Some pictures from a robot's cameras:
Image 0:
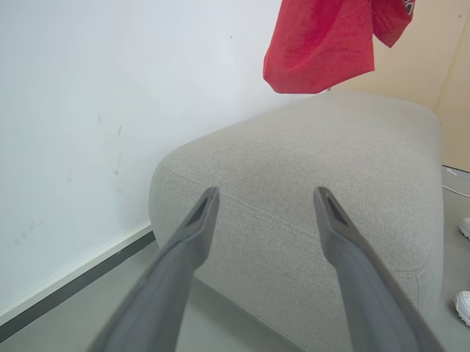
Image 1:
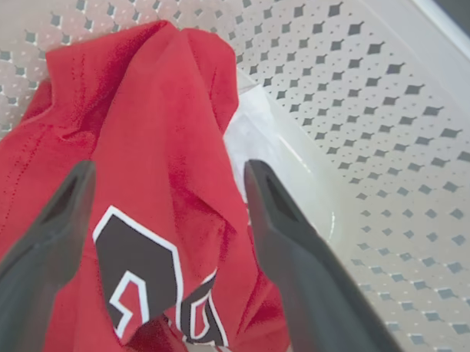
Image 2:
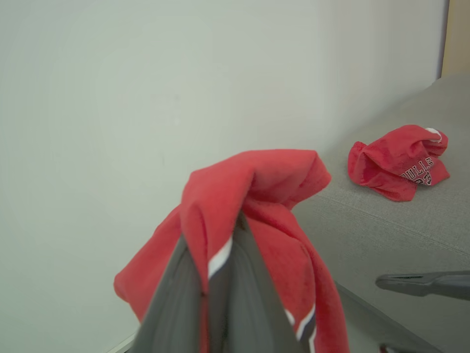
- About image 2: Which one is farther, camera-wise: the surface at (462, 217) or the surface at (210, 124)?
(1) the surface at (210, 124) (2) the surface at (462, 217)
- 1
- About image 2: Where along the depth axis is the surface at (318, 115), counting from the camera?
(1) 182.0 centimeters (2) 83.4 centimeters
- 2
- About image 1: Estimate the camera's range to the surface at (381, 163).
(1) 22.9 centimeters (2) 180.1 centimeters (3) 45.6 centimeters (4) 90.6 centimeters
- 1
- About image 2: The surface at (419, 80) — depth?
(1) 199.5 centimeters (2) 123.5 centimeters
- 2
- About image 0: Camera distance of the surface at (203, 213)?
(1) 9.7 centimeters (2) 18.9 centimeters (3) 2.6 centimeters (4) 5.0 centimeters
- 1
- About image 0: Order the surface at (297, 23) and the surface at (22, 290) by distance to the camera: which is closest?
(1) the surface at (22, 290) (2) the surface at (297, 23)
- 2
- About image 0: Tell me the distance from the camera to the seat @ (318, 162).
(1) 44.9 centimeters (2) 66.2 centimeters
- 1
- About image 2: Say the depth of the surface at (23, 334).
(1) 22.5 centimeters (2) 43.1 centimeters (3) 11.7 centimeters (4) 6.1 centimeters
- 2
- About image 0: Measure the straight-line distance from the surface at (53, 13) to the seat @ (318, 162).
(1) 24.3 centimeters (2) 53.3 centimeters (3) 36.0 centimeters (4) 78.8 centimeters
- 2
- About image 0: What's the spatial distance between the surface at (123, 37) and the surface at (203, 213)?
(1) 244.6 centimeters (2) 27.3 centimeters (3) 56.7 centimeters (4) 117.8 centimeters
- 3
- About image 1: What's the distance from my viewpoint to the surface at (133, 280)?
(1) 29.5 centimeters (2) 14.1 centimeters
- 2
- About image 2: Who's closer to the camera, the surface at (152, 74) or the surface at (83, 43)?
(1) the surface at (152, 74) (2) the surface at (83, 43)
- 2
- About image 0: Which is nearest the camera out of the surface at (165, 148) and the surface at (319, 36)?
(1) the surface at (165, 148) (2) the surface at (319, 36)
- 2
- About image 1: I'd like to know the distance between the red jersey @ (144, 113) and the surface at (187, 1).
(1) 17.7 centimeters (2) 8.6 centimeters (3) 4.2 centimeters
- 2
